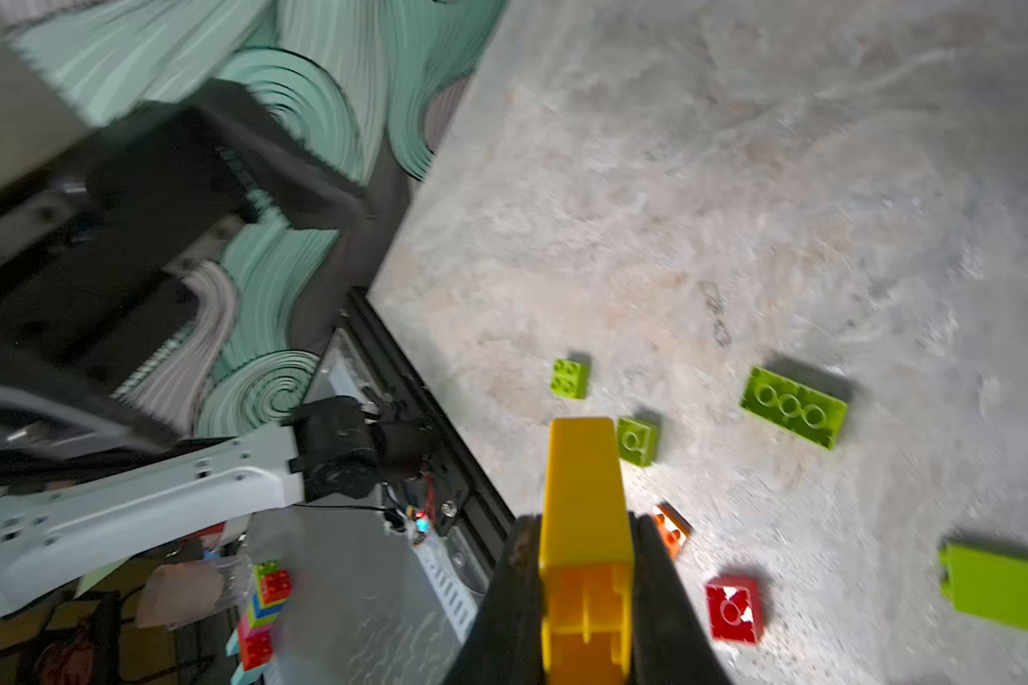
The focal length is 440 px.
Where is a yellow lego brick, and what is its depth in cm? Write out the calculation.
Pixel: (586, 528)
Edges: (540, 551), (633, 551)
Size in pixels = 633 − 540 = 93 px
Physical size ≈ 1.5 cm
Depth = focal length × physical size ÷ size in pixels = 440 × 1.5 ÷ 93 = 7.1 cm
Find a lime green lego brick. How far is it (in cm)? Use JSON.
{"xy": [778, 399], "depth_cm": 31.8}
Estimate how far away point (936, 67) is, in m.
0.309
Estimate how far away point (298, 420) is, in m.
0.446
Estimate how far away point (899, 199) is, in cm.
30.8
